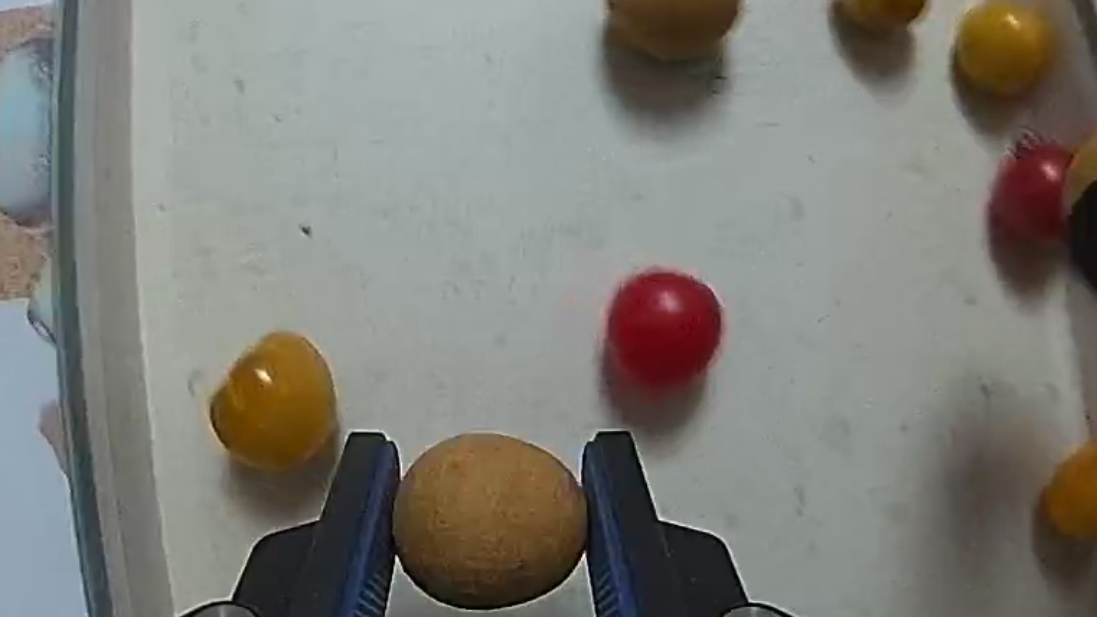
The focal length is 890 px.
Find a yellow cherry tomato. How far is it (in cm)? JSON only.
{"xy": [274, 401], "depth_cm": 14.0}
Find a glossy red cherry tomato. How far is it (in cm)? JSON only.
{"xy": [663, 325], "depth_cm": 14.8}
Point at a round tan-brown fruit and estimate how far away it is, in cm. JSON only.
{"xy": [490, 541], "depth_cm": 10.4}
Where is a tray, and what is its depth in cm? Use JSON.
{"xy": [339, 55], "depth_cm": 17.5}
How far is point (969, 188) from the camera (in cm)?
17.8
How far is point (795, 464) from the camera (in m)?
0.16
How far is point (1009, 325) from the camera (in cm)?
17.2
